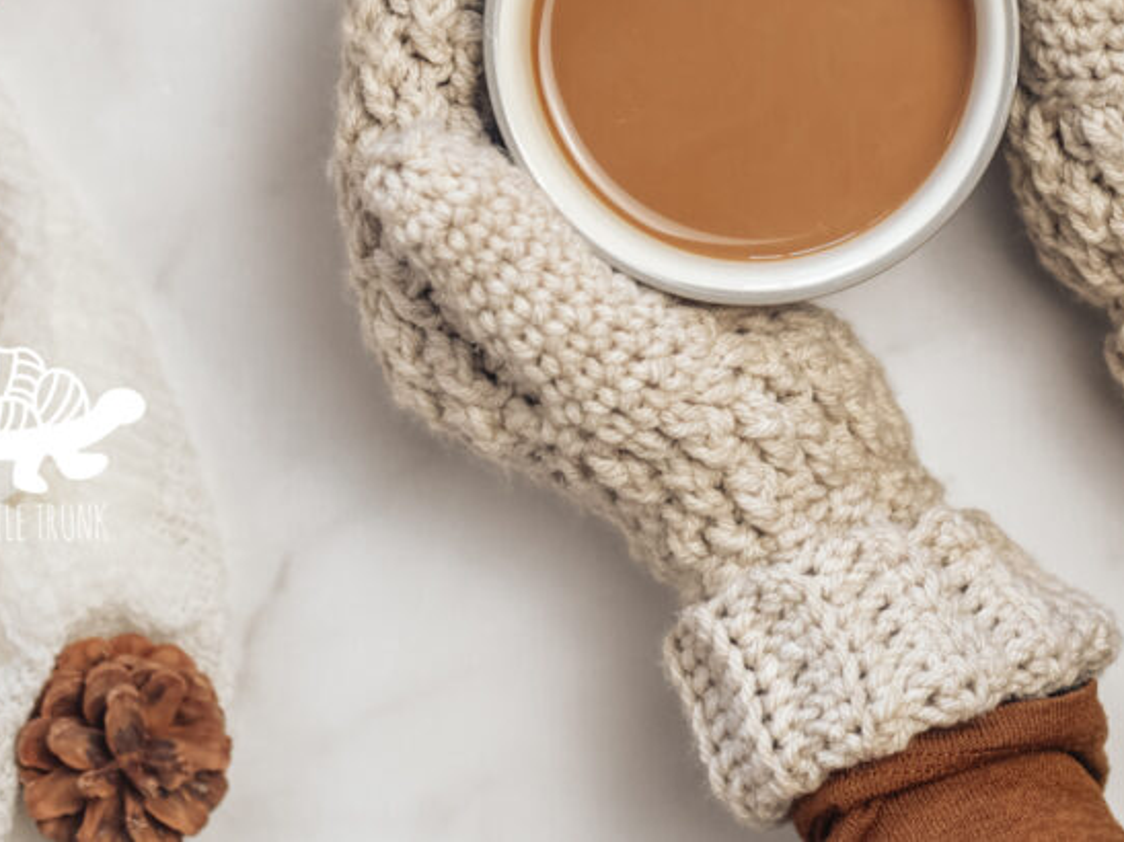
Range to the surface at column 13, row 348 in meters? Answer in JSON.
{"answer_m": 0.467}
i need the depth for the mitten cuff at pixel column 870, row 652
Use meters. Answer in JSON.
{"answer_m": 0.428}
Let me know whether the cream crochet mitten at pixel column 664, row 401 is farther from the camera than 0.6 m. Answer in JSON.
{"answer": false}
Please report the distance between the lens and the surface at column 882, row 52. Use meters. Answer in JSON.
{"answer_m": 0.443}
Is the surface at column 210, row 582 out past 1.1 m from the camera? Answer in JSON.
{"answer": false}
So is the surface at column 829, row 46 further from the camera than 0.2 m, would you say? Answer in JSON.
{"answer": true}
